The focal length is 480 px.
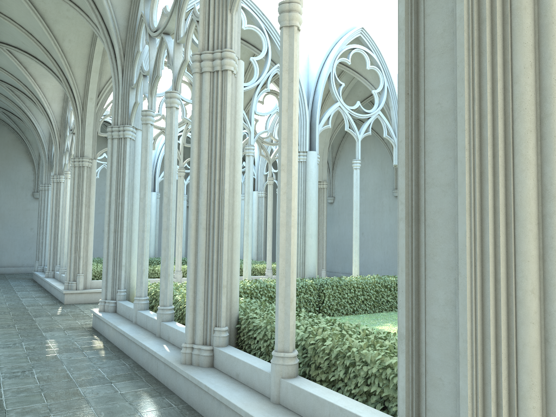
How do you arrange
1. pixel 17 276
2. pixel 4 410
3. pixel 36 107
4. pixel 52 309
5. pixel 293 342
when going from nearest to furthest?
pixel 293 342 → pixel 4 410 → pixel 52 309 → pixel 36 107 → pixel 17 276

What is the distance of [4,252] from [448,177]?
83.9 ft

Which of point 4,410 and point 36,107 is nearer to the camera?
point 4,410

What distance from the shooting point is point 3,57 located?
15.9 meters

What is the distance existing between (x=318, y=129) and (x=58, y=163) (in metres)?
10.5

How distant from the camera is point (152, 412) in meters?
5.00

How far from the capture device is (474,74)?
8.09ft

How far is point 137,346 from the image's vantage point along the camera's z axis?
7.02m

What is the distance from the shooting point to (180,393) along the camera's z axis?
18.0ft

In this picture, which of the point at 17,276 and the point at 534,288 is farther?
the point at 17,276

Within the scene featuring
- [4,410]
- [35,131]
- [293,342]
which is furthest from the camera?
[35,131]

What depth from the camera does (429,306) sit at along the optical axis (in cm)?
269

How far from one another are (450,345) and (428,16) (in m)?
1.86

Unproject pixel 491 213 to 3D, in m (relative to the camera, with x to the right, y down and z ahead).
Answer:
(1.07, 0.03, 2.41)

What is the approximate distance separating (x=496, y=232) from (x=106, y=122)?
24.2 meters

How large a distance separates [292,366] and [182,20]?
557 centimetres

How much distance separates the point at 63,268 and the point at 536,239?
1616 centimetres

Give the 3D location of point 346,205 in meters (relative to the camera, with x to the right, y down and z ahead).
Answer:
(3.33, -0.14, 23.33)

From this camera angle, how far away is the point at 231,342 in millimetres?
5787

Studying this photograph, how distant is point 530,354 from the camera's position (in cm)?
233

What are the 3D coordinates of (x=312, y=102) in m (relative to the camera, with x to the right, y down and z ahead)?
(0.90, -2.76, 12.59)

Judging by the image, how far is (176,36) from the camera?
749cm

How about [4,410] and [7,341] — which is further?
[7,341]
